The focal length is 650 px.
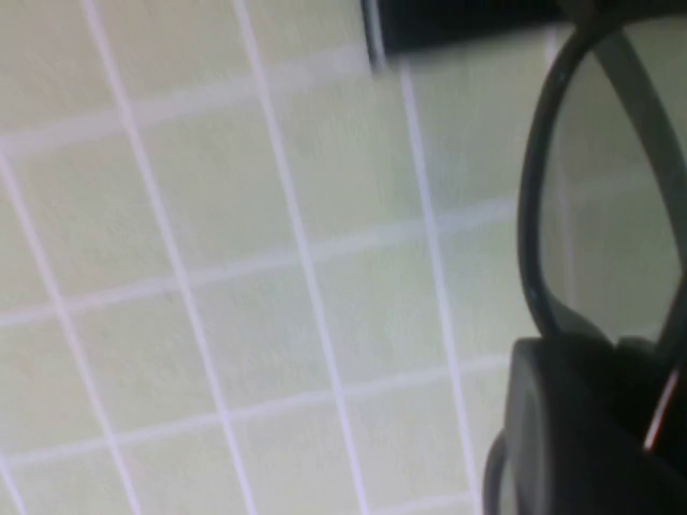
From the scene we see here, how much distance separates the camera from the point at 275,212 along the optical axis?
0.207 metres

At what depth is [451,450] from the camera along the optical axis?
0.242 meters

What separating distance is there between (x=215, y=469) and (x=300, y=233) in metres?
0.096

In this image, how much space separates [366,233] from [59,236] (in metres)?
0.098

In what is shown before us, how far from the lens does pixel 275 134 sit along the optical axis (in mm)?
197

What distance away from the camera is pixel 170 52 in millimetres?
192

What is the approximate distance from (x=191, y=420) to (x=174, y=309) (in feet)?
0.140

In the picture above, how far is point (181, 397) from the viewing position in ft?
0.758

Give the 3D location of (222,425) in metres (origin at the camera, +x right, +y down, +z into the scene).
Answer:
(-0.043, 0.056, 0.236)

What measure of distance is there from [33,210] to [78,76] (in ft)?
0.150

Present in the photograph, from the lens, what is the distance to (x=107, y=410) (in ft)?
0.762

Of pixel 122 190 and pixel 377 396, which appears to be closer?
pixel 122 190

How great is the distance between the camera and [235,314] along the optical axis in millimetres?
221

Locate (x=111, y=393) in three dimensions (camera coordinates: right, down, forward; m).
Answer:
(-0.081, 0.043, 0.230)

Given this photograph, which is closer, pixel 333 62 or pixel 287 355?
pixel 333 62

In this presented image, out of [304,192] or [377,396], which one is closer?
[304,192]

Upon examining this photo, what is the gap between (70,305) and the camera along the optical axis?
218 mm

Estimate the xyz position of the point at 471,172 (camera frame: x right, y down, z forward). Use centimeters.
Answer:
(4.1, -3.2, 20.7)

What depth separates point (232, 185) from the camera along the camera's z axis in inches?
8.01

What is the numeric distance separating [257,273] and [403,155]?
0.201 feet

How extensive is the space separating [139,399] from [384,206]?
0.110m
